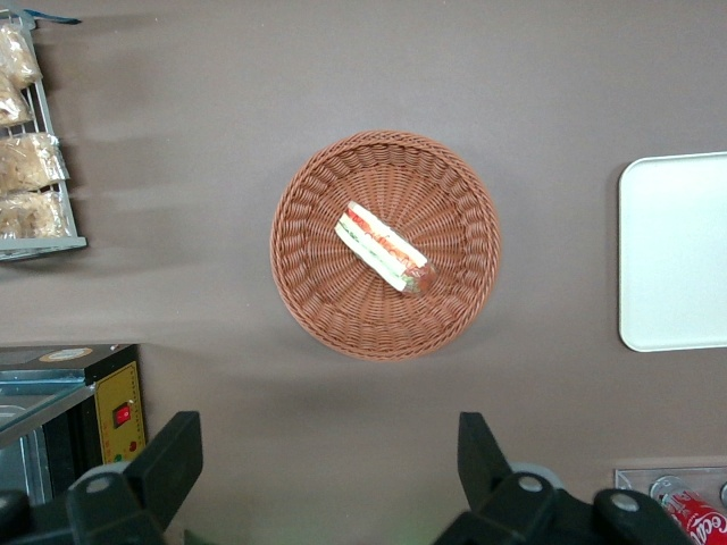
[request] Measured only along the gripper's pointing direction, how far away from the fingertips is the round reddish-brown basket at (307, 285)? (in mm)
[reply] 442 mm
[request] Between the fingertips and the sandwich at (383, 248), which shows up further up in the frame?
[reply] the sandwich at (383, 248)
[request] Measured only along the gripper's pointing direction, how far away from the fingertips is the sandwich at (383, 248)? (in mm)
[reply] 366 mm
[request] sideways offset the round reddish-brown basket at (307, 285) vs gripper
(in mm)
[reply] 66 mm left
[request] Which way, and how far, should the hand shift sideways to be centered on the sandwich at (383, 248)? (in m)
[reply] 0.034 m right
